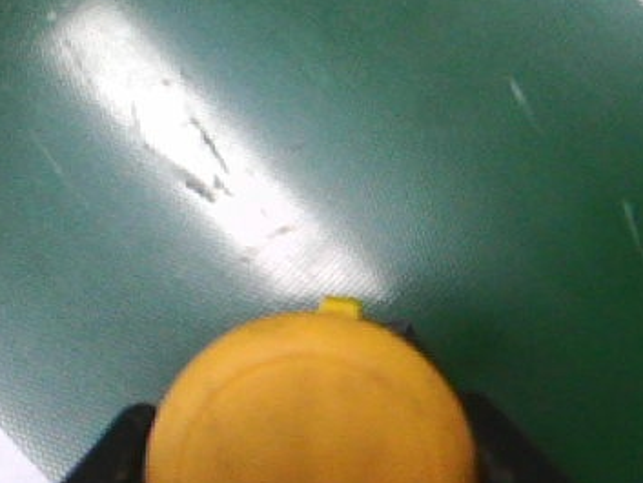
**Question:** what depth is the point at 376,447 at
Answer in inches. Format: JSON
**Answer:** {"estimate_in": 3.7}

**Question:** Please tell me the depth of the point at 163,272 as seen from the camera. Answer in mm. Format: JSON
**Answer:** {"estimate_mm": 177}

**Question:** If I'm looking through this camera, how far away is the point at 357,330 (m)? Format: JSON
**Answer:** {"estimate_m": 0.101}

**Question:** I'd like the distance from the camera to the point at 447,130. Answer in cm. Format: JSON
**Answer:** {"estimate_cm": 17.7}

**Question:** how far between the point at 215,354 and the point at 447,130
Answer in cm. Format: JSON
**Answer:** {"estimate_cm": 9.2}

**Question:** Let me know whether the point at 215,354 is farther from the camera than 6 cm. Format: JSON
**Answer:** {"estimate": true}

